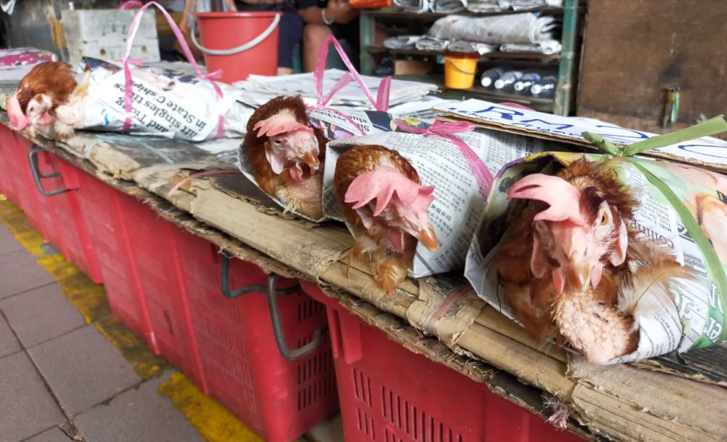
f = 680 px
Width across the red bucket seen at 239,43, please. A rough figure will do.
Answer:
0.2 metres
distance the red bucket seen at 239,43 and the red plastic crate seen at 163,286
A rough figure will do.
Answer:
0.7 metres
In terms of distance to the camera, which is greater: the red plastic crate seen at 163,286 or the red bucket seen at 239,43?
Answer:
the red bucket
